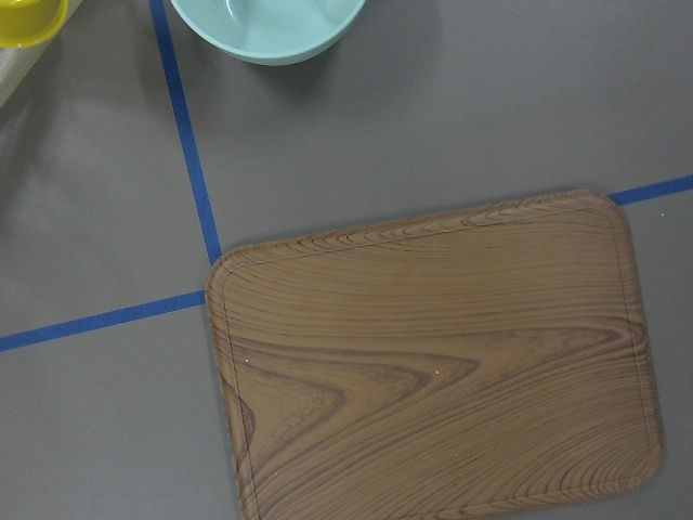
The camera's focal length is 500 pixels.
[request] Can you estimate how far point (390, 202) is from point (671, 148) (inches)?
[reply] 8.2 inches
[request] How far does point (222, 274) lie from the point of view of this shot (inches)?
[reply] 13.6 inches
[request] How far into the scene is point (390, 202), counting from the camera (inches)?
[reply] 14.2 inches
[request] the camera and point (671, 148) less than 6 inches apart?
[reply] nope
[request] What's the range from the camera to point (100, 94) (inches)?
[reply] 14.1 inches
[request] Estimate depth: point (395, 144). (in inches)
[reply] 14.2 inches
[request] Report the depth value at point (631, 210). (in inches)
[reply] 14.3 inches
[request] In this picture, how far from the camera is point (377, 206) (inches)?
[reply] 14.1 inches
